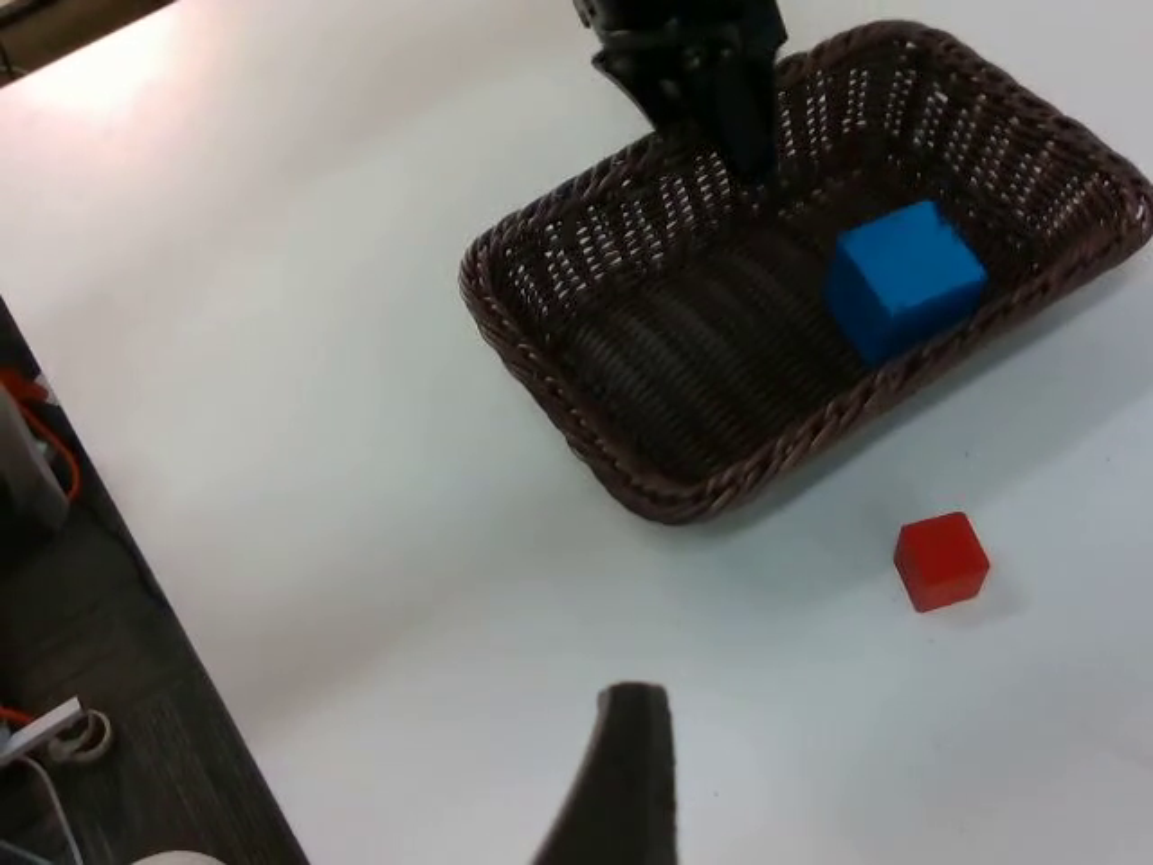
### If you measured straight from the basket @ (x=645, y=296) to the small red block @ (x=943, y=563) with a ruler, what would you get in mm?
It comes to 209 mm.

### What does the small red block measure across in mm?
Around 33 mm, I'd say.

